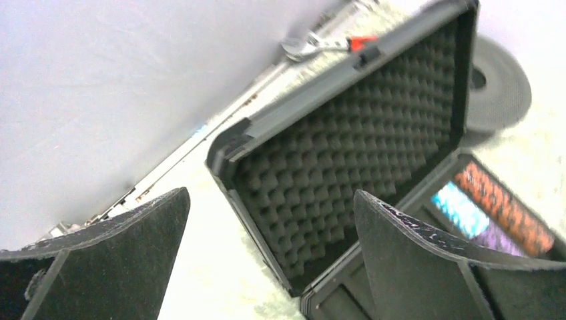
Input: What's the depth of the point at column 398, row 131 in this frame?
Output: 354 mm
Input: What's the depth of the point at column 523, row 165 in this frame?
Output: 486 mm
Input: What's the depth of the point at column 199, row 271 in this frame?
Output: 380 mm
